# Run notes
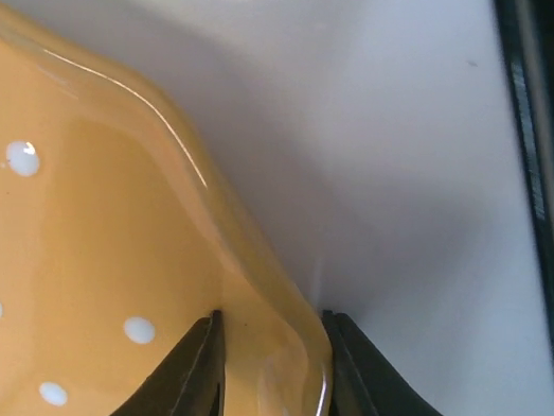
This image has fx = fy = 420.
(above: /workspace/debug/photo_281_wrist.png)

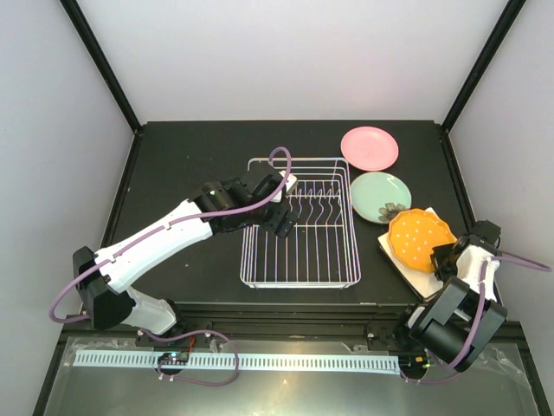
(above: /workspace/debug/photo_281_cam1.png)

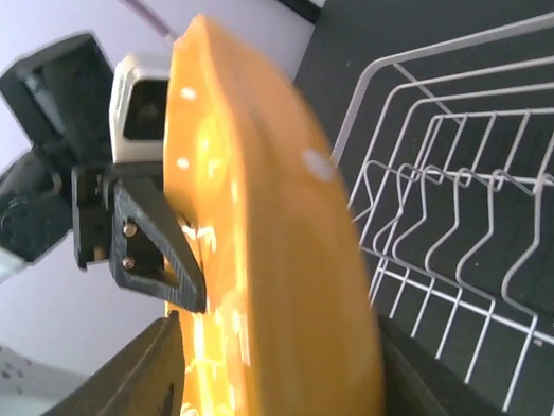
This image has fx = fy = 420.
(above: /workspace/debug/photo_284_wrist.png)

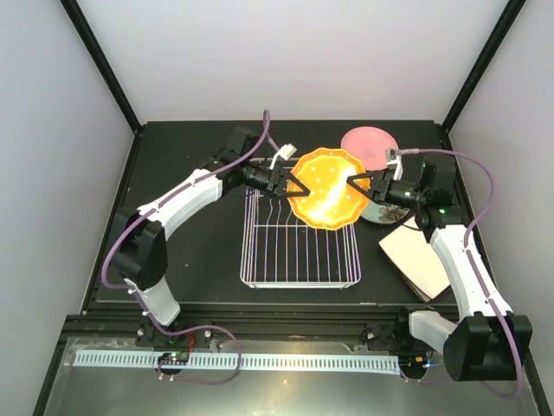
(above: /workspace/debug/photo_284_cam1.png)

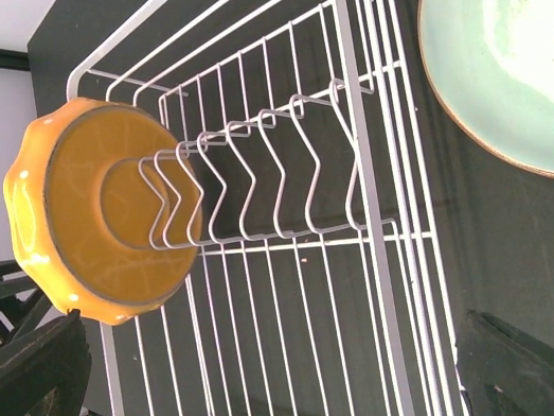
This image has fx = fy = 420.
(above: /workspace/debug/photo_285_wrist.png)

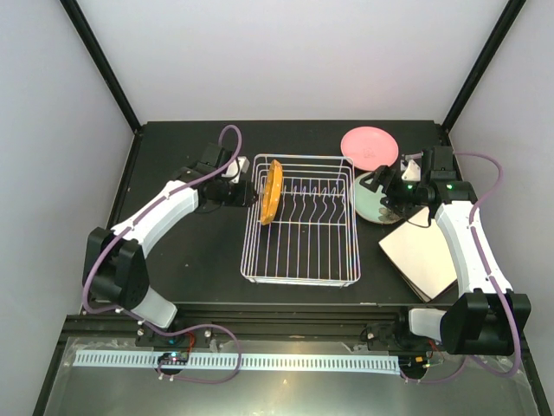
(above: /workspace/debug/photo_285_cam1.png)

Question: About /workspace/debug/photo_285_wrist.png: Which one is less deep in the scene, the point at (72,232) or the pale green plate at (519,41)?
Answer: the pale green plate at (519,41)

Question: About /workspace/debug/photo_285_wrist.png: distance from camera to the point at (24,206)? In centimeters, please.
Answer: 28.1 cm

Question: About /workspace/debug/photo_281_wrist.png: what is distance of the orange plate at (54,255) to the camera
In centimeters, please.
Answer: 10.6 cm

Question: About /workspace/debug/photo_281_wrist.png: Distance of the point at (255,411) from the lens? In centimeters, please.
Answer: 10.3 cm

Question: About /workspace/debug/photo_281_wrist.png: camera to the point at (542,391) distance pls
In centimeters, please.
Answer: 9.4 cm

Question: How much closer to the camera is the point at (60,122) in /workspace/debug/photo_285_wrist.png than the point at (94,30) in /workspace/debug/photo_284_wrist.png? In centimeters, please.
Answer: 43.1 cm

